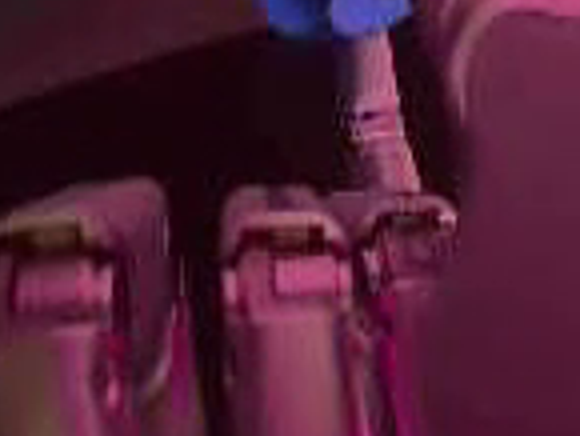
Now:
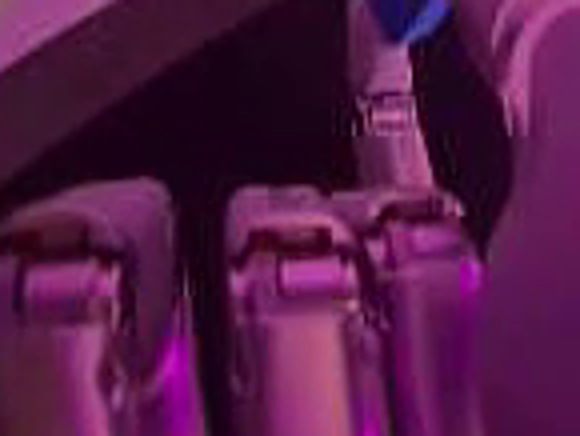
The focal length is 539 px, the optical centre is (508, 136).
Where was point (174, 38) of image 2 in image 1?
[194, 18]
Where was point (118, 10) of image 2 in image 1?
out of view
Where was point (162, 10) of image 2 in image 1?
out of view
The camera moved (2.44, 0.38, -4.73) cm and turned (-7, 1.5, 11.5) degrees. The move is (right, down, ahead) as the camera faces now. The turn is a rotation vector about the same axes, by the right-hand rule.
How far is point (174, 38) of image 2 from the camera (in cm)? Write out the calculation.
Match in image 1: (194, 18)
Lens distortion: too large to triangulate
Estimated depth ≈ 24.7 cm
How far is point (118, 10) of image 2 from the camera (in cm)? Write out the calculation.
Match in image 1: out of view, so can't triangulate
Estimated depth ≈ 18.3 cm
